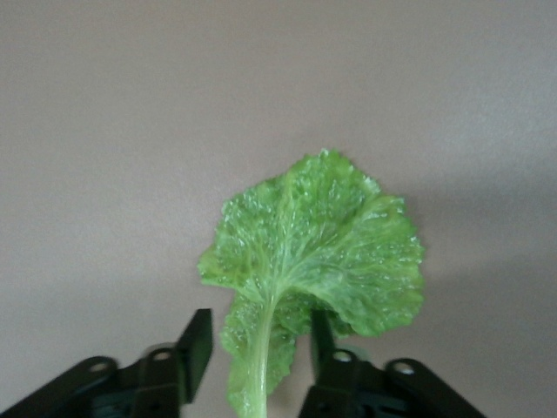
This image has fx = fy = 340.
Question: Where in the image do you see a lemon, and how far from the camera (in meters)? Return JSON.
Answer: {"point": null, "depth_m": null}

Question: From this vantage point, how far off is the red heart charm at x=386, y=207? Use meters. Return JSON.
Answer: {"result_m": null}

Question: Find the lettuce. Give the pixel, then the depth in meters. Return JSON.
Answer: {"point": [318, 252], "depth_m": 0.192}

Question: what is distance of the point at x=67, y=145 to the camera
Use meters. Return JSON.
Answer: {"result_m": 0.235}

